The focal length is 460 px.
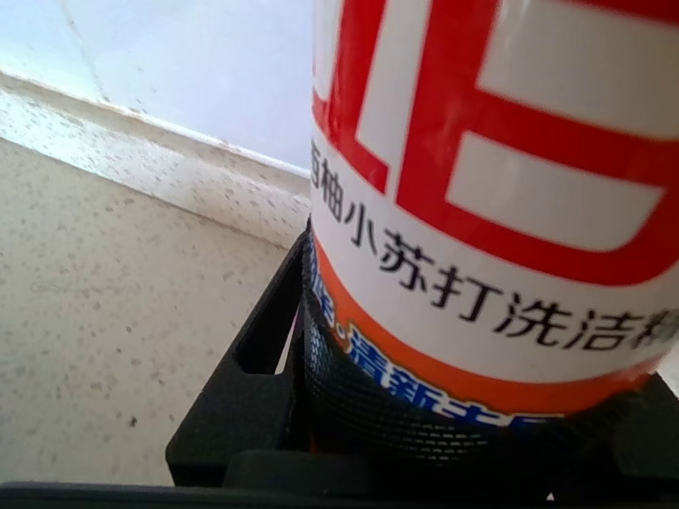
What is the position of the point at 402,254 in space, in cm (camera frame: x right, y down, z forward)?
(0.8, 0.0, 5.5)

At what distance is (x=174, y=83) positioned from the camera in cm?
22.1

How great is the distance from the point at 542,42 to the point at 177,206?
247 mm

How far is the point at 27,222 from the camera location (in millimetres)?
258

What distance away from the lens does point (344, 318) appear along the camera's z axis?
69 millimetres

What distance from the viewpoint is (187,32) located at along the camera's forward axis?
0.642 ft

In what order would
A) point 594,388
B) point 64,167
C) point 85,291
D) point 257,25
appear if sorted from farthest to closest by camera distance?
point 64,167, point 85,291, point 257,25, point 594,388

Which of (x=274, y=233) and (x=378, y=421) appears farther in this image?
(x=274, y=233)

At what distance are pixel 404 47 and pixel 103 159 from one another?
26.2cm

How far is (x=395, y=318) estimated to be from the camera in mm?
61

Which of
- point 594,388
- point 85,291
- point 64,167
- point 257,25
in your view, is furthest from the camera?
point 64,167

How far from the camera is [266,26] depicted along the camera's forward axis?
0.579 feet

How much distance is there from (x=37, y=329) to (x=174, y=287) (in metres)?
0.059

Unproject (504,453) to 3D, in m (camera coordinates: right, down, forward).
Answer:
(0.026, 0.031, 0.069)

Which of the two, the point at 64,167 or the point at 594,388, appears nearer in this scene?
the point at 594,388

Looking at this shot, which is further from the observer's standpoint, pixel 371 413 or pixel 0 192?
pixel 0 192

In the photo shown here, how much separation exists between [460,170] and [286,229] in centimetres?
19.2

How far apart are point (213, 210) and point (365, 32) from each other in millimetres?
212

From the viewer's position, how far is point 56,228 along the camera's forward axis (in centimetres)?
25.4

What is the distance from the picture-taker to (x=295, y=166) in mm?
223

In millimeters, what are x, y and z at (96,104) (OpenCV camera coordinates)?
(-128, -80, 255)

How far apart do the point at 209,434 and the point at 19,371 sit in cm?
17.0

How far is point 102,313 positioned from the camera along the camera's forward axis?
0.716ft
